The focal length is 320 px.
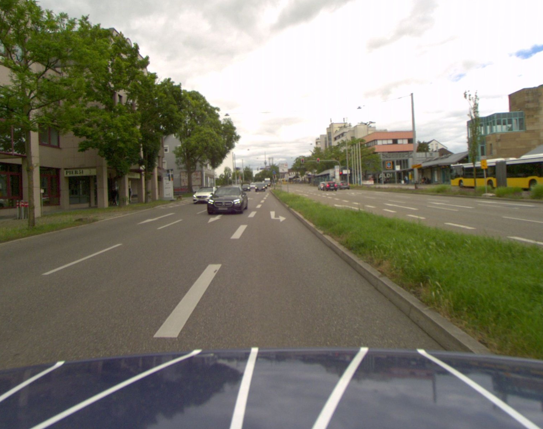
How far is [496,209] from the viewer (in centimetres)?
1723

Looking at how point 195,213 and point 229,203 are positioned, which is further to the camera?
point 195,213

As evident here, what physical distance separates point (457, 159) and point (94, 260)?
5155 centimetres

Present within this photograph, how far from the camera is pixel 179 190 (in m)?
54.7

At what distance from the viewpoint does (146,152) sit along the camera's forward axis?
87.7ft

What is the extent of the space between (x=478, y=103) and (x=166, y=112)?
24.3m

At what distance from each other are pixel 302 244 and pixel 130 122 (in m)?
15.7

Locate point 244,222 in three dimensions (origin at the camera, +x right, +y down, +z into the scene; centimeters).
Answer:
(-131, 29, 1440)

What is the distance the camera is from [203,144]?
132 ft

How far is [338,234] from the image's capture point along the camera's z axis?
334 inches

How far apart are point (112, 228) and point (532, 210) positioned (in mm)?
19243

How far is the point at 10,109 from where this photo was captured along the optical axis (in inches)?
404

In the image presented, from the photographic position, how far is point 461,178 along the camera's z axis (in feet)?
131

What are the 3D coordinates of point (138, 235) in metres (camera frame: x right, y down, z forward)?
(-4.70, 0.71, 11.12)

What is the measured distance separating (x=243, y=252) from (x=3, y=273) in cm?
505

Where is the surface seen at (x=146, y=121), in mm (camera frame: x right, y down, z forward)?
(-9783, -7160, 23978)

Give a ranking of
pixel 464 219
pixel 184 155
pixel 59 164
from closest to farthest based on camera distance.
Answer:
pixel 464 219, pixel 59 164, pixel 184 155

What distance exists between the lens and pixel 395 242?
709 centimetres

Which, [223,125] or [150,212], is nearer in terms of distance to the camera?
[150,212]

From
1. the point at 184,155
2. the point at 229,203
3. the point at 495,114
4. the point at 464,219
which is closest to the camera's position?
the point at 464,219

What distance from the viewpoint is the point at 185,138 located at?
4505 centimetres

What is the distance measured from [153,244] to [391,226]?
6729mm

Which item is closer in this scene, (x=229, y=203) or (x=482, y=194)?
(x=229, y=203)
